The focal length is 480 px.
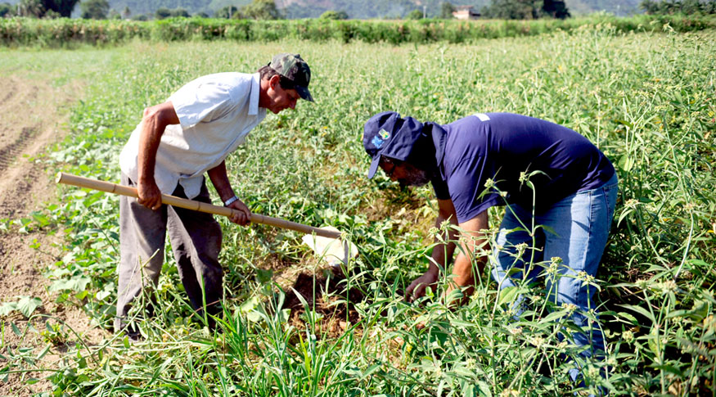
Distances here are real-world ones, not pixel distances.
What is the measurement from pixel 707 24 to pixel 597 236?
3652mm

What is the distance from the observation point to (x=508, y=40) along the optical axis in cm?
1111

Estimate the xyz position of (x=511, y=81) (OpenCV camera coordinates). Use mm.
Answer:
(1727, -1321, 5422)

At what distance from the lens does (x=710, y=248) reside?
98.9 inches

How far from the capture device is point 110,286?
10.2 ft

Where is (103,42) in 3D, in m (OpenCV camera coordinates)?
(-13.26, -8.14, 25.03)

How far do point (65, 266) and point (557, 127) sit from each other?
339 centimetres

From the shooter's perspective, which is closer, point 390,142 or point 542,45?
point 390,142

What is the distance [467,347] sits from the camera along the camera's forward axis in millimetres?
1886

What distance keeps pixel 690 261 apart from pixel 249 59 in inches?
354

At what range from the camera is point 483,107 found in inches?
168

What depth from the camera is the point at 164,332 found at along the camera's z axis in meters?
2.56

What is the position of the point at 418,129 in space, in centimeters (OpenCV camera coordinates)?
(28, -31, 220)

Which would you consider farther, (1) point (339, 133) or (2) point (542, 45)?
(2) point (542, 45)

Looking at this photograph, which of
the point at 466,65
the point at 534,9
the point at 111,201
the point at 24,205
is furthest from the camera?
the point at 534,9

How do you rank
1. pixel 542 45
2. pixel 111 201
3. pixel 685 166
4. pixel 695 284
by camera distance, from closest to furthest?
pixel 695 284
pixel 685 166
pixel 111 201
pixel 542 45

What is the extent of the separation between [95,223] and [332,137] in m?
2.42

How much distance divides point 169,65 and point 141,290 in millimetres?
8387

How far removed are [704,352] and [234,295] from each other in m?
2.64

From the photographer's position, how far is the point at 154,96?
24.2ft

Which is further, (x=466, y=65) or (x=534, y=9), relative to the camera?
(x=534, y=9)

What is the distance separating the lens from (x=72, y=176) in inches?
97.3

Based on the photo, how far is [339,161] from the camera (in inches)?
174
